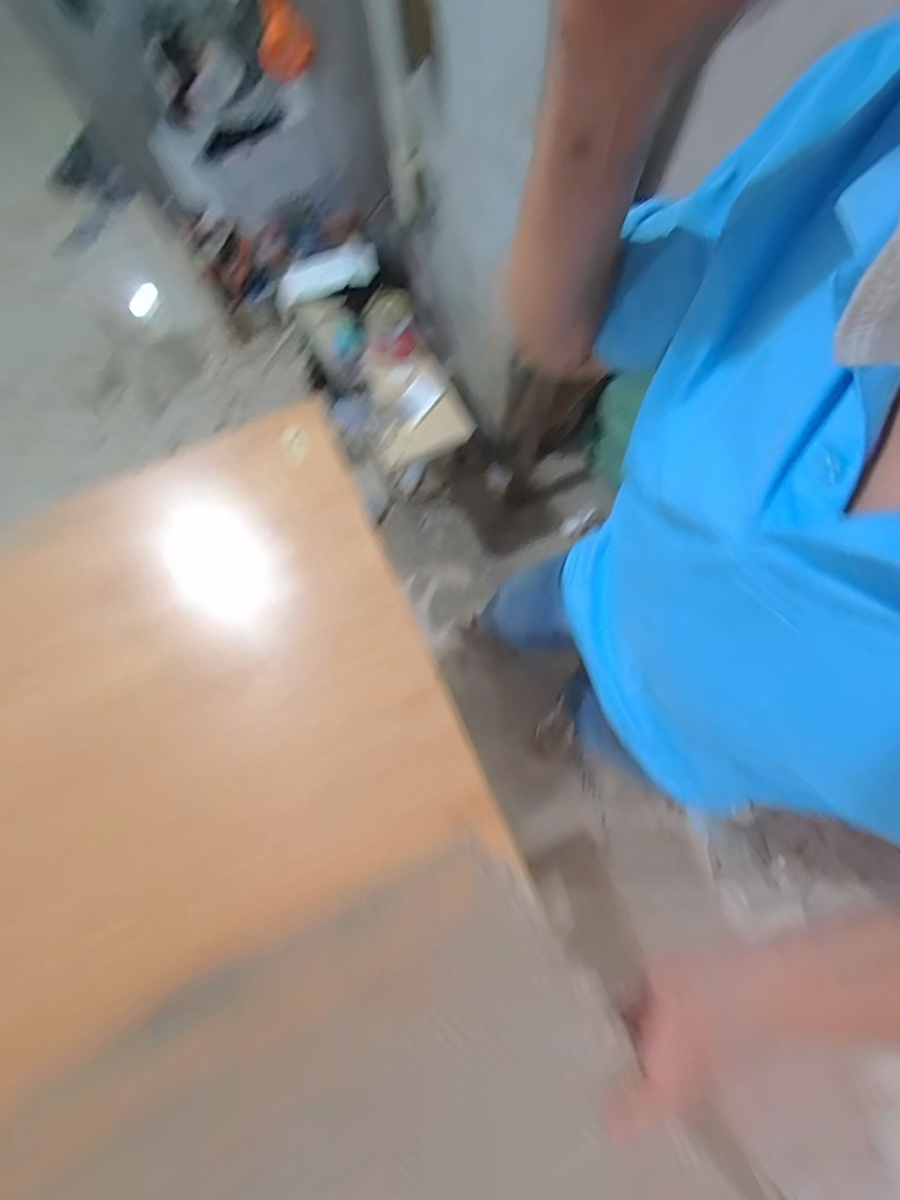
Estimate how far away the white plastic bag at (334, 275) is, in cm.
114.8
